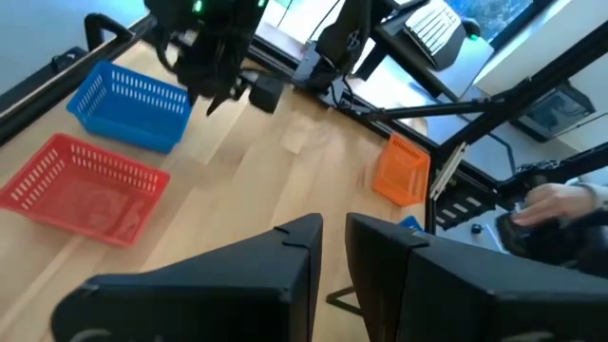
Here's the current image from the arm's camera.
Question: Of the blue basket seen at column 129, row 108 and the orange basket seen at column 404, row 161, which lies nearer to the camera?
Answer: The blue basket.

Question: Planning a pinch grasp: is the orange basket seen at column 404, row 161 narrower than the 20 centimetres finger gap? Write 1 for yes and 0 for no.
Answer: 1

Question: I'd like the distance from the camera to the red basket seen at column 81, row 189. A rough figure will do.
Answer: 44 centimetres.

